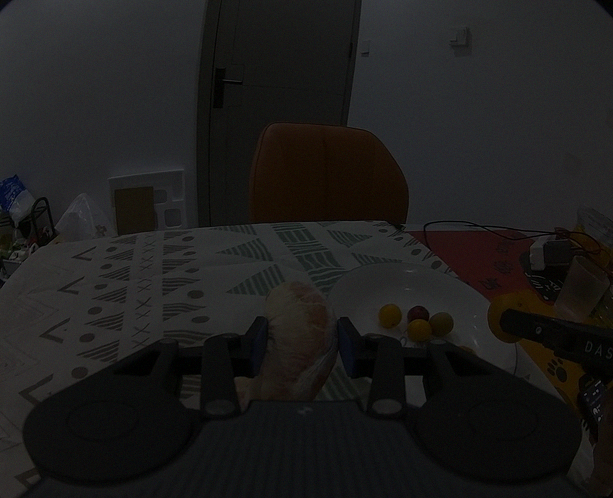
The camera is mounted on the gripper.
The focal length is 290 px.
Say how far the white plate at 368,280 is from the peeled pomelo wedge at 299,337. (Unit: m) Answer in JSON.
{"value_m": 0.206}
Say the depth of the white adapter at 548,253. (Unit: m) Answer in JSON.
{"value_m": 0.434}
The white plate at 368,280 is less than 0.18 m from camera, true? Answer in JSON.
{"value": false}
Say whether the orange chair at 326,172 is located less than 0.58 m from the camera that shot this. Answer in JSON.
{"value": false}
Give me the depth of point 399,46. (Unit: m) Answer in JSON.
{"value_m": 1.052}
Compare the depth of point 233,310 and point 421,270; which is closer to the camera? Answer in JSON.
{"value": "point 233,310"}
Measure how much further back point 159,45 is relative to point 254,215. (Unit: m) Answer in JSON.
{"value_m": 0.425}
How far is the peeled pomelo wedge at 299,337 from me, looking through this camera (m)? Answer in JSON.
{"value_m": 0.125}
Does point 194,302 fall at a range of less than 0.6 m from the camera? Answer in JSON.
{"value": true}
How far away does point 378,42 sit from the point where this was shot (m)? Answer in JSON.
{"value_m": 1.183}
